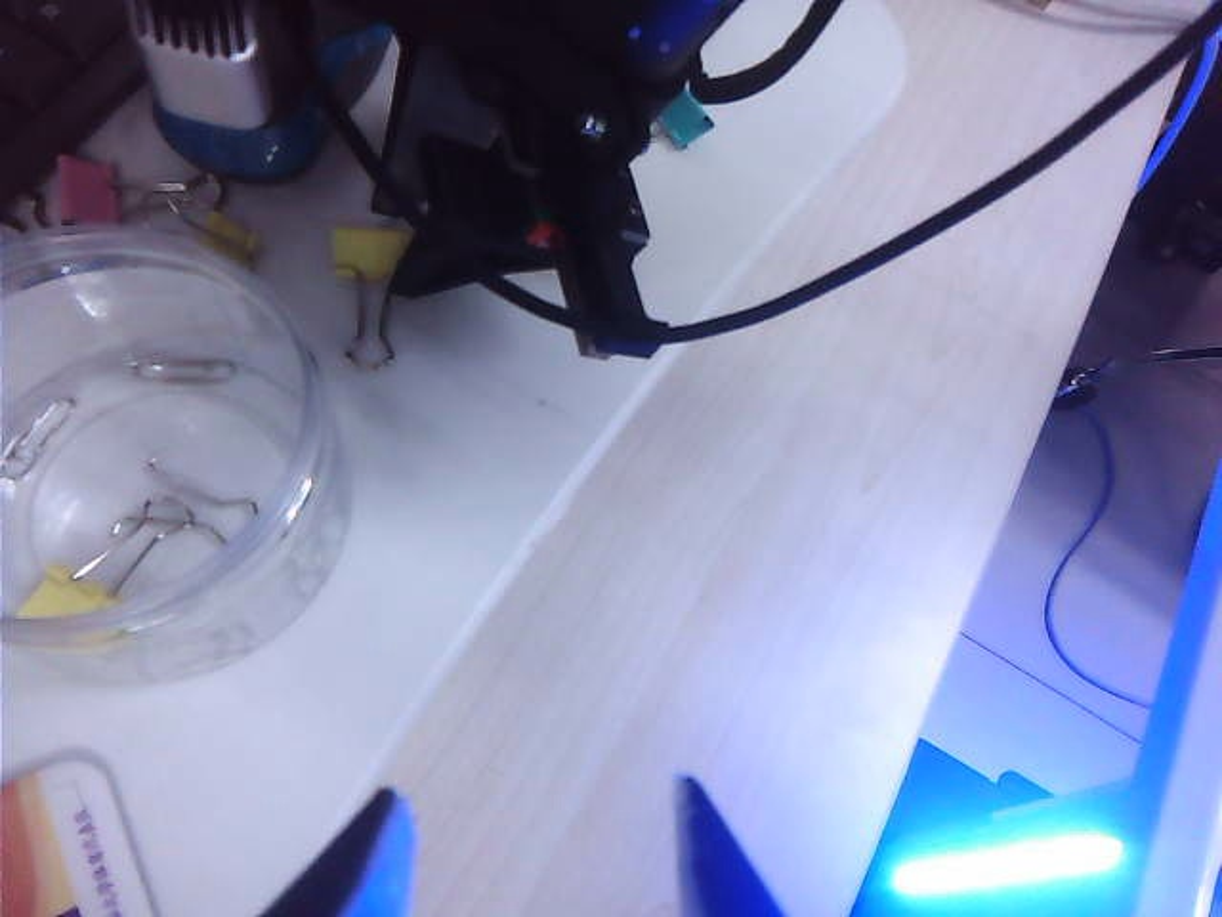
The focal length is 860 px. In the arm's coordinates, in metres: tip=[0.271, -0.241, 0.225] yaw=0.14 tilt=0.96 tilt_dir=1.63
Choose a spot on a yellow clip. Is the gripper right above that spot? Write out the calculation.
Yellow clip: pixel (67, 598)
Where the gripper would land: (517, 855)
Offset right in the picture: about -0.122 m
Offset up in the picture: about 0.057 m
Picture right, in the arm's axes = (cos(yaw), sin(yaw)) = (cos(0.14), sin(0.14)) = (0.990, 0.140)
Picture up, in the arm's axes = (-sin(yaw), cos(yaw)) = (-0.140, 0.990)
Move = offset right * picture right + offset up * picture up = -0.122 * (0.990, 0.140) + 0.057 * (-0.140, 0.990) = (-0.129, 0.039) m
New position = tip + move = (0.271, -0.241) + (-0.129, 0.039) = (0.142, -0.202) m
Distance to move = sqrt((-0.129)^2 + 0.039^2) = 0.135 m
Lined up (within 0.02 m)? 0.135 >= 0.02, so no
